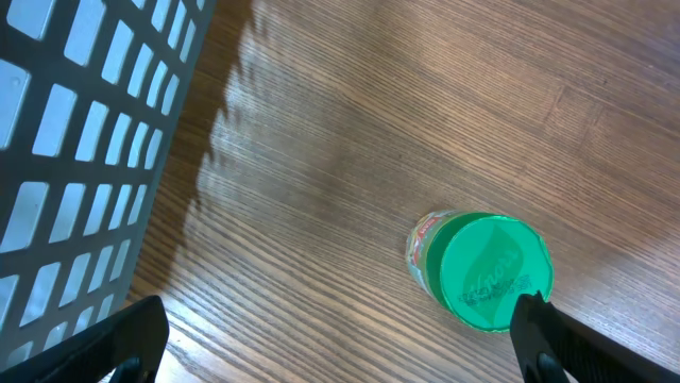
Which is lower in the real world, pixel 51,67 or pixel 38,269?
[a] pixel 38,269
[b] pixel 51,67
[a]
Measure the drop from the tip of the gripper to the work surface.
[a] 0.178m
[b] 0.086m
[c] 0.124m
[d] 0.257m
[a]
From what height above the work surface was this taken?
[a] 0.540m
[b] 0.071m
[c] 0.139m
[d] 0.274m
[d]
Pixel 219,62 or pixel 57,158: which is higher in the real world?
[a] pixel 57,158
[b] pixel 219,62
[a]
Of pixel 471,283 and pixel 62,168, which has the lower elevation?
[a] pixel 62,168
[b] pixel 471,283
[b]
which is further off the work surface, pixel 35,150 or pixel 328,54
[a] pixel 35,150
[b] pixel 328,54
[a]
